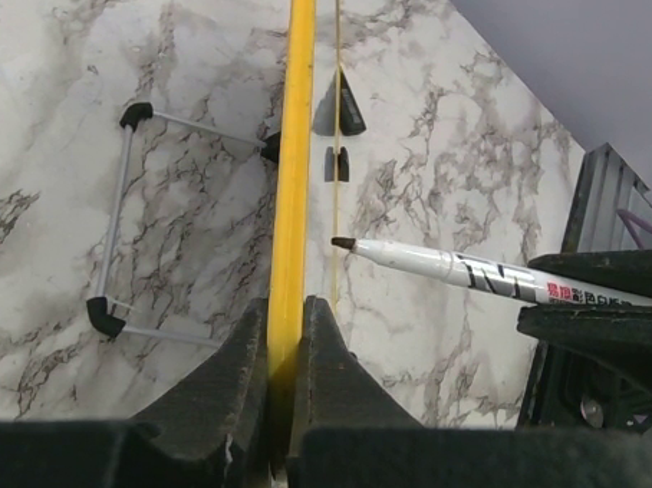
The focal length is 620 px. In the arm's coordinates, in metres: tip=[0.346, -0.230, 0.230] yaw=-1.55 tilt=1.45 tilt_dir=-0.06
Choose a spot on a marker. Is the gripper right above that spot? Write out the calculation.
Marker: pixel (527, 284)
Spot straight below the gripper: (65, 467)
Offset right in the image ≈ 0.073 m
Offset up in the image ≈ 0.021 m
Image right, in the arm's axes = (cos(yaw), sin(yaw)) = (cos(-1.55), sin(-1.55)) = (0.021, -1.000)
Image up, in the arm's axes = (-sin(yaw), cos(yaw)) = (1.000, 0.021)
Move = offset right * image right + offset up * image up = 0.073 * (0.021, -1.000) + 0.021 * (1.000, 0.021) = (0.023, -0.073) m
Target = tip + move = (0.346, -0.230) + (0.023, -0.073) = (0.369, -0.303) m
Distance to move = sqrt(0.023^2 + (-0.073)^2) = 0.077 m
Lined up (within 0.02 m)? 0.077 >= 0.02, so no
